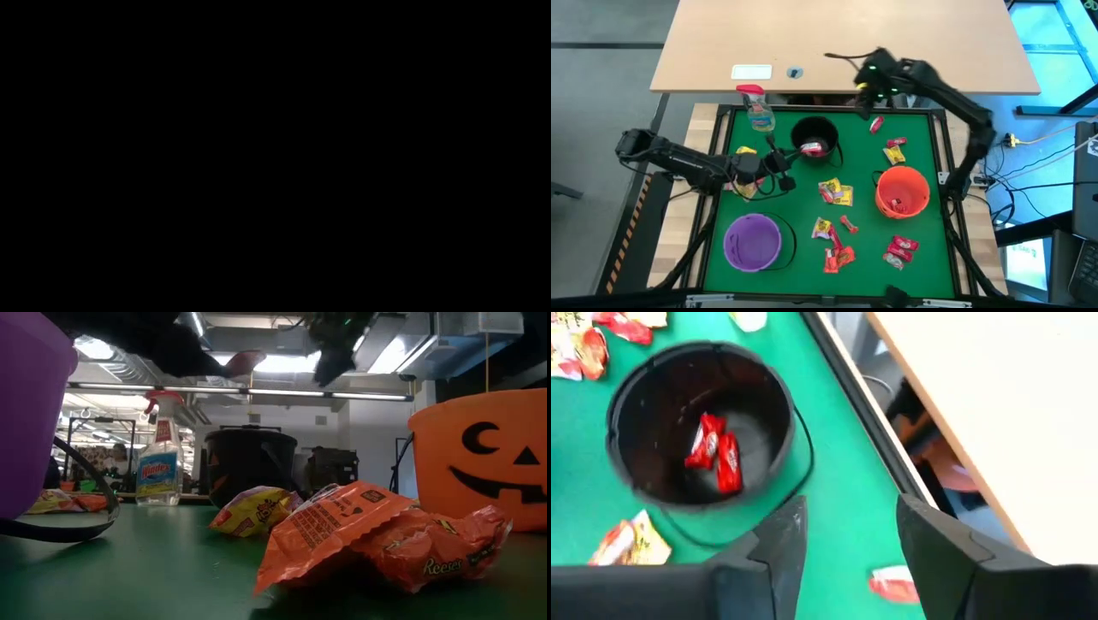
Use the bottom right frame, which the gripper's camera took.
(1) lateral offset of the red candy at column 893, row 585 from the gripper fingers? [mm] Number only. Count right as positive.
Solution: +78
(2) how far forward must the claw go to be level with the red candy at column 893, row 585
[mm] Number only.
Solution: 177
